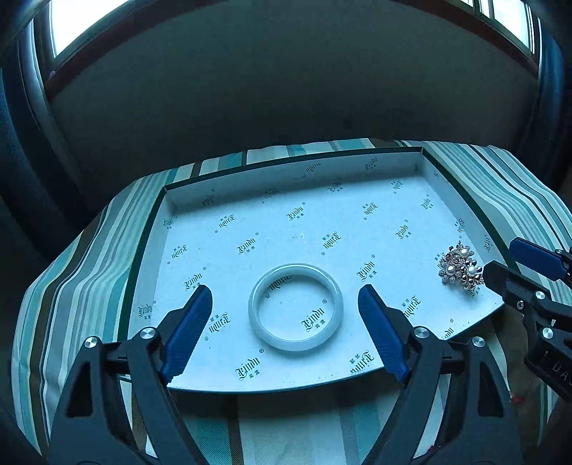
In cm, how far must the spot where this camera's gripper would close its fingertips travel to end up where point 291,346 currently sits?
4.1

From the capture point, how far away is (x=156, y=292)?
0.17m

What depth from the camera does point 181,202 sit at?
0.779ft

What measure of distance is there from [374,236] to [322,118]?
18.16 inches

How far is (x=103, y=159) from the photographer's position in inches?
19.42

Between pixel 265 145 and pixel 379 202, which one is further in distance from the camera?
pixel 265 145

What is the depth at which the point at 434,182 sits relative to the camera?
0.22 m

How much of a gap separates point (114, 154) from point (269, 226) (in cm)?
63.3

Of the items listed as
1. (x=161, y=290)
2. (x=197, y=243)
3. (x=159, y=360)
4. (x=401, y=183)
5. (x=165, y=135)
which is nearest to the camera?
(x=159, y=360)

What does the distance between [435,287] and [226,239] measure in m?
0.19

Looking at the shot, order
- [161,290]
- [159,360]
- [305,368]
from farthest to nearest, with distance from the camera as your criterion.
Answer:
1. [161,290]
2. [305,368]
3. [159,360]

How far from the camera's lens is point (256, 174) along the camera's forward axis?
0.760 ft

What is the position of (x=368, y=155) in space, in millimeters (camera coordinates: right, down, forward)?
(95, -87, 230)

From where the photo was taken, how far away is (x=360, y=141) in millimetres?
340

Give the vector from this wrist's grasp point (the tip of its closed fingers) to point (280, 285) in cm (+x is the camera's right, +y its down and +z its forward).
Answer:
(-0.4, 0.7, 3.7)

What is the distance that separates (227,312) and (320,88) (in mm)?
540

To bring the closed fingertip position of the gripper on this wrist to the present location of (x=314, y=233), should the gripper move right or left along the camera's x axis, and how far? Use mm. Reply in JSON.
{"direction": "right", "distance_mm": 26}

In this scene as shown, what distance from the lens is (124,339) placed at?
0.12m

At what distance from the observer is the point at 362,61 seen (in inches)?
15.97

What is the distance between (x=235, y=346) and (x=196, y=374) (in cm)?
3.8

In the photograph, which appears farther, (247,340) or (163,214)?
(163,214)

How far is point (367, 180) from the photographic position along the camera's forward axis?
0.787 ft

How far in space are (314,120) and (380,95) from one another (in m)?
0.21

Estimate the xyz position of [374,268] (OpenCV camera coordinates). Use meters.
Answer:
(0.072, 0.030, 0.167)

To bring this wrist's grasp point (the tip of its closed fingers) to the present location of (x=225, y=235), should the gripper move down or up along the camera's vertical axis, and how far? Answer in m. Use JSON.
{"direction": "up", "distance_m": 0.031}

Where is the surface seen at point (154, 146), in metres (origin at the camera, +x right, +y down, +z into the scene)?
(-0.377, -0.244, 0.515)

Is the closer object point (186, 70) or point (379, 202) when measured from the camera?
point (379, 202)
